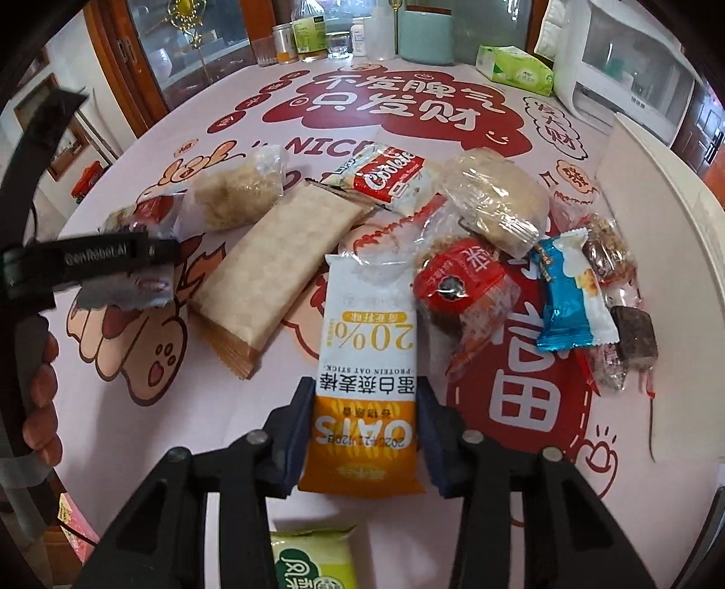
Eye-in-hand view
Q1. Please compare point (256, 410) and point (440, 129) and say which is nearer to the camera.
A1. point (256, 410)

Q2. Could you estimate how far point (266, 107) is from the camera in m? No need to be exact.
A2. 0.29 metres

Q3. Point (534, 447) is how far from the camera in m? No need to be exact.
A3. 0.11 metres

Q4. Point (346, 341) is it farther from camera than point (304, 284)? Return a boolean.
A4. false

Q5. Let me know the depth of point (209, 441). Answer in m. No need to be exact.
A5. 0.12 metres

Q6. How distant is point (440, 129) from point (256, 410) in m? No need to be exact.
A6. 0.29 metres

